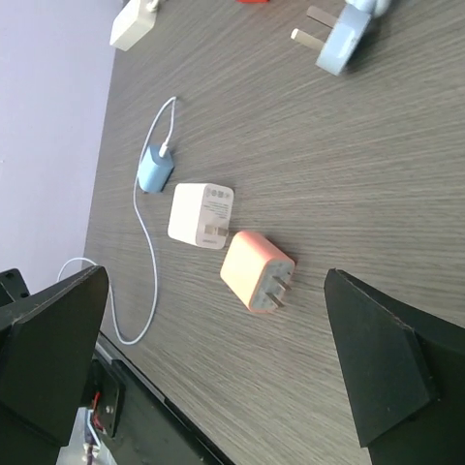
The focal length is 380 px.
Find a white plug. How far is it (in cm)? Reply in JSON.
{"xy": [201, 208], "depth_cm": 31.5}
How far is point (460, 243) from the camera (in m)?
0.168
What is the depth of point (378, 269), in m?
0.202
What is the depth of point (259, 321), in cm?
27.9
